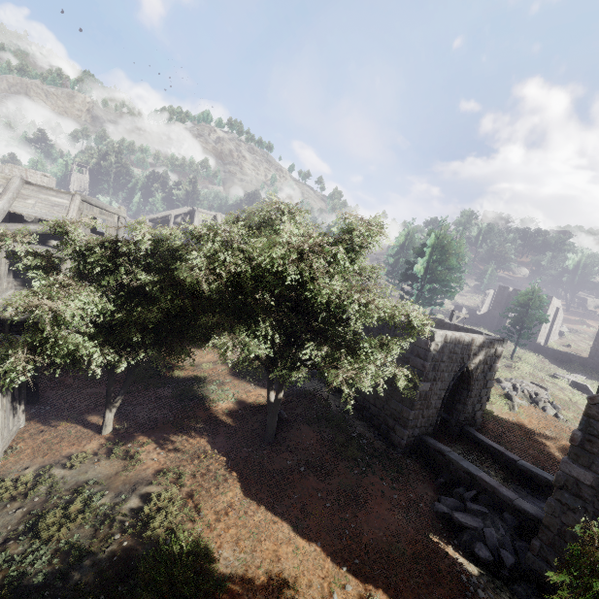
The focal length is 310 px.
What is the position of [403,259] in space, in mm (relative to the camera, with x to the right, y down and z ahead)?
(15740, -5970, 46871)

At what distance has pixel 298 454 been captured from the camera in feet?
35.3

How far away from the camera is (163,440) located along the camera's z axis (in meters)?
10.9

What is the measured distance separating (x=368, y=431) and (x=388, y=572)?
5848 millimetres

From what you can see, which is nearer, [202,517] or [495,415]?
[202,517]

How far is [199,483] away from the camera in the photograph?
9010 mm

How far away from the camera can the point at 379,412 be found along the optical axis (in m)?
13.7

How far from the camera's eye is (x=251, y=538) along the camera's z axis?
7647 millimetres

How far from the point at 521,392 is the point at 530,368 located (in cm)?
942

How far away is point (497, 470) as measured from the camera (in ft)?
41.8

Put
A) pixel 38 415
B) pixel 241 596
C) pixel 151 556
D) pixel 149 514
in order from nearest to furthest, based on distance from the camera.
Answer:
pixel 241 596 → pixel 151 556 → pixel 149 514 → pixel 38 415

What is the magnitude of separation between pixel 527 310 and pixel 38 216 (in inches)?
1472

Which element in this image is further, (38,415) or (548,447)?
(548,447)

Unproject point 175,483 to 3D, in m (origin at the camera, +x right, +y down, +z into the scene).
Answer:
(-3.61, 5.37, 9.00)

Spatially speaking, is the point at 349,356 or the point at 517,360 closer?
the point at 349,356

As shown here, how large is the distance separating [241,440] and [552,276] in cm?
9239

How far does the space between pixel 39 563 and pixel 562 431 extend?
2371 cm

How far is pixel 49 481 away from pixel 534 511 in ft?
48.9

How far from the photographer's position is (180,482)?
901 centimetres

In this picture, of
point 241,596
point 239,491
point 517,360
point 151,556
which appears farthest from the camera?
point 517,360

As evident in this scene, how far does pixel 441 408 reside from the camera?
13302mm

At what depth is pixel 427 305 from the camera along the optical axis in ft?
93.1

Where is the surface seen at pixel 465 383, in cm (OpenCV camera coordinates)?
(772, 394, 1427)
